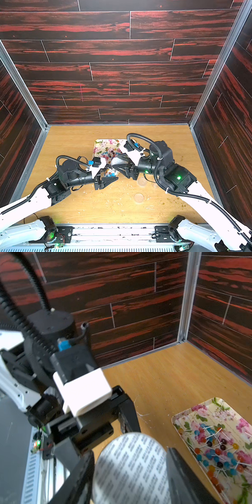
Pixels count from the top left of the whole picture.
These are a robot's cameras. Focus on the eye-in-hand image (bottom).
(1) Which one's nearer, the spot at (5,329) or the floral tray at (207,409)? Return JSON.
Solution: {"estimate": "spot at (5,329)"}
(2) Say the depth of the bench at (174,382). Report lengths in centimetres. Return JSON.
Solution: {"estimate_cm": 62}
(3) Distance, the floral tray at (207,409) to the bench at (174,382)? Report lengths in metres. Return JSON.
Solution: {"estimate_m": 0.16}
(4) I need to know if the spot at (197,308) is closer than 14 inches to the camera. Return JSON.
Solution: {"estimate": false}
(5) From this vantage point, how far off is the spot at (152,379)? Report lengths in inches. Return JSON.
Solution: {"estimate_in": 26}
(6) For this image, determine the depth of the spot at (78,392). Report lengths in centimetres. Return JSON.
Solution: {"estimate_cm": 10}
